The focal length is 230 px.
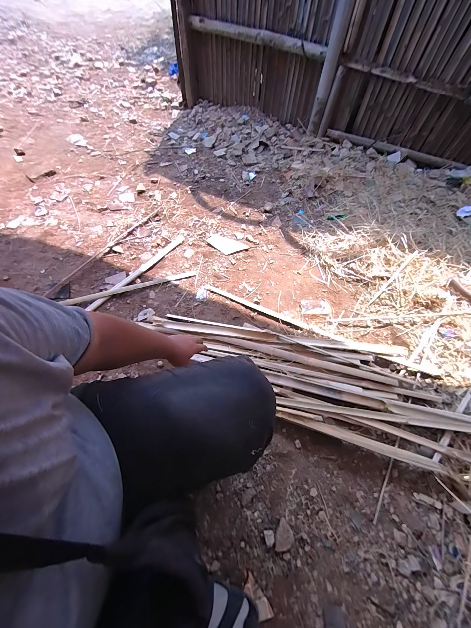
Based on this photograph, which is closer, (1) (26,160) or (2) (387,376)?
(2) (387,376)

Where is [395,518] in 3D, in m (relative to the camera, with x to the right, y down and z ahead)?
(0.426, 0.544, 0.620)

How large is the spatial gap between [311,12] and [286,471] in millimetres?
2181

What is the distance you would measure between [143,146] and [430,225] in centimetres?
177.7

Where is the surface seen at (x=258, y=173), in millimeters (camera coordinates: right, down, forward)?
(139, -858, 1426)

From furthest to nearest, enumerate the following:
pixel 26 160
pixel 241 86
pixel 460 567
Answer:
pixel 241 86, pixel 26 160, pixel 460 567

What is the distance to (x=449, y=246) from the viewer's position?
102.4 centimetres

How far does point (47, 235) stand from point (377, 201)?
1.672 m

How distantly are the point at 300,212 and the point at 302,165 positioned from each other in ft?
1.322

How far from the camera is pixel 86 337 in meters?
0.335

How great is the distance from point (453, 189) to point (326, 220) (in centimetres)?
80.9

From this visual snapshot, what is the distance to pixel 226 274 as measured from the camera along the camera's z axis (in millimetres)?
1018

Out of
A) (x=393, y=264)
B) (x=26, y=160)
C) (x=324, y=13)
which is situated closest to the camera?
(x=393, y=264)

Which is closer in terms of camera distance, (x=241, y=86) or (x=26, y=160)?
(x=26, y=160)

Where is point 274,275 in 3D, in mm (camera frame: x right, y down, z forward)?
(174, -171, 1030)

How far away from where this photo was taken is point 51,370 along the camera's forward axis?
232 mm

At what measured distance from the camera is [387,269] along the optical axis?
990mm

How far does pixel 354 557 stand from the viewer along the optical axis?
58.1 cm

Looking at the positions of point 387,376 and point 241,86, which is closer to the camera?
point 387,376

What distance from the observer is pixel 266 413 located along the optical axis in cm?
35.6

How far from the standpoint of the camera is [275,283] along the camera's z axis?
1004mm

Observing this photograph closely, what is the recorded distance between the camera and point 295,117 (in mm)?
1567

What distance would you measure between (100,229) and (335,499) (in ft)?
4.524
